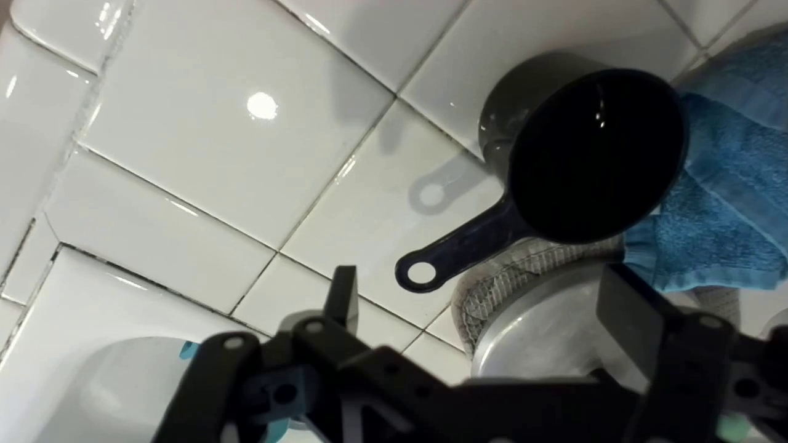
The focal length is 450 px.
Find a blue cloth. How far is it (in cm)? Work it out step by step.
Position in the image: (712, 242)
Endpoints: (706, 69), (706, 285)
Apparent size = 285 - 69 = 216 px
Real size ≈ 10.8 cm
Distance from the camera = focal length × real size / apparent size = 450 × 10.8 / 216 = 22.5 cm
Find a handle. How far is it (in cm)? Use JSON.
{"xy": [477, 240], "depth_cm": 19.4}
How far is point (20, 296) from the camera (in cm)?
25.1
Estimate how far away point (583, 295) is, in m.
0.26
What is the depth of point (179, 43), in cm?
19.7
